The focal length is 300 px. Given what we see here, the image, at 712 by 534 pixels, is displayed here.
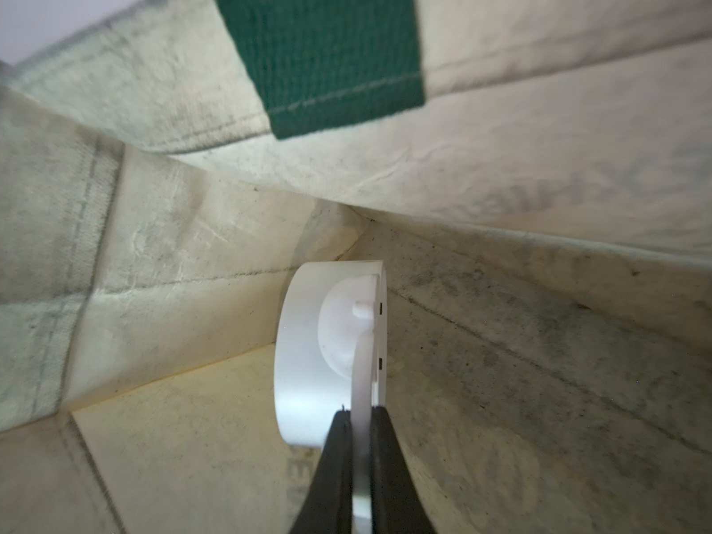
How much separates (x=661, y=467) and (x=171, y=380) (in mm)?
292

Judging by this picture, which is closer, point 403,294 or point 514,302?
point 514,302

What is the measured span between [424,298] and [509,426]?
10.8 cm

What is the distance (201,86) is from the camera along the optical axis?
0.073 metres

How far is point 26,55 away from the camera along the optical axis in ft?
0.245

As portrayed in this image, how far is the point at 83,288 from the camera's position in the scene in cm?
11.2

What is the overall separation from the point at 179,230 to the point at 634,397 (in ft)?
0.914

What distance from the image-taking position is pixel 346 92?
66 mm

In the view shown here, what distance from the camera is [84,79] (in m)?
0.075

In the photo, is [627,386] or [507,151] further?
[627,386]

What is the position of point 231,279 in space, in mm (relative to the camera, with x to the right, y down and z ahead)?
(-71, 6, 173)

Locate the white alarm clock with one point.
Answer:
(307, 351)

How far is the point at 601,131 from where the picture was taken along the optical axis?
0.060 m

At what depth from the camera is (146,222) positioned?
0.119m

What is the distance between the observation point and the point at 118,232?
0.371 feet

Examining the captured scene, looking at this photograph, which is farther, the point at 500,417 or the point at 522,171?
the point at 500,417

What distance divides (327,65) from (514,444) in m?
0.251

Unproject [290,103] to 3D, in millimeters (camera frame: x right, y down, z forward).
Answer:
(-16, -37, 72)
